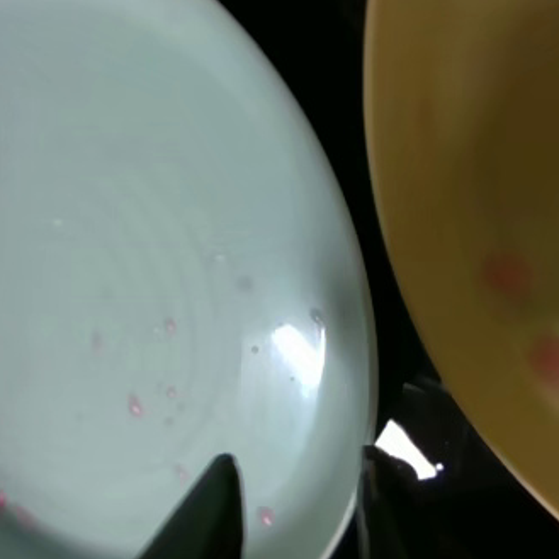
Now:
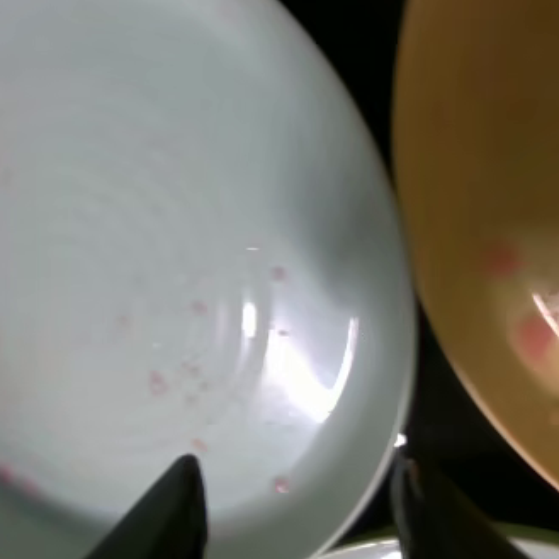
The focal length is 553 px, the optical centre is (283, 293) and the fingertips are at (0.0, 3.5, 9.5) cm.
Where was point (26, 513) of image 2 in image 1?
[18, 543]
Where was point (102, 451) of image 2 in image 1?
[87, 477]
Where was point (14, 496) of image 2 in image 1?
[11, 527]
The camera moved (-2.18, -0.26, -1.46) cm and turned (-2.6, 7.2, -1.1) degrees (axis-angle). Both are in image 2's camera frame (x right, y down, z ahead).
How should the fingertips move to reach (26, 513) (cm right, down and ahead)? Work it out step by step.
Same point in image 1: (18, 543)
Lens distortion: small
Without the rotation = (18, 543) rotated by (2.6, -7.2, 1.1) degrees = (-72, 524)
Disparity in x = -72 − 26 = -98 px
Pixels from centre = -72 − 283 = -355 px
Depth = (focal length × move right − pixels from centre × move ahead) ÷ disparity = (553 × (-2.18) − (-355) × (-1.46)) ÷ (-98) = (-1205.54 − 518.3) ÷ (-98) = -1723.84 ÷ (-98) = 17.6 cm
Right of the camera = (x − centre x) × depth ÷ focal length = (26 − 283) × 17.6 ÷ 553 = -8.2 cm
Down from the camera = (y − centre y) × depth ÷ focal length = (513 − 293) × 17.6 ÷ 553 = 7.0 cm
From the fingertips = (right, down, depth) − fingertips = (-8.2, 7.0, 17.6) − (0.0, 3.5, 9.5) = (-8.2, 3.5, 8.1) cm
If I closed now, would that point be between the fingertips? no
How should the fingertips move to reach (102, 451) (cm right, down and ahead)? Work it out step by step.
Same point in image 1: (87, 477)
Lens distortion: small
Without the rotation = (87, 477) rotated by (2.6, -7.2, 1.1) degrees = (5, 454)
Disparity in x = 5 − 102 = -97 px
Pixels from centre = 5 − 283 = -278 px
Depth = (focal length × move right − pixels from centre × move ahead) ÷ disparity = (553 × (-2.18) − (-278) × (-1.46)) ÷ (-97) = (-1205.54 − 405.88) ÷ (-97) = -1611.42 ÷ (-97) = 16.6 cm
Right of the camera = (x − centre x) × depth ÷ focal length = (102 − 283) × 16.6 ÷ 553 = -5.4 cm
Down from the camera = (y − centre y) × depth ÷ focal length = (451 − 293) × 16.6 ÷ 553 = 4.7 cm
From the fingertips = (right, down, depth) − fingertips = (-5.4, 4.7, 16.6) − (0.0, 3.5, 9.5) = (-5.4, 1.2, 7.1) cm
If I closed now, would that point be between the fingertips? no
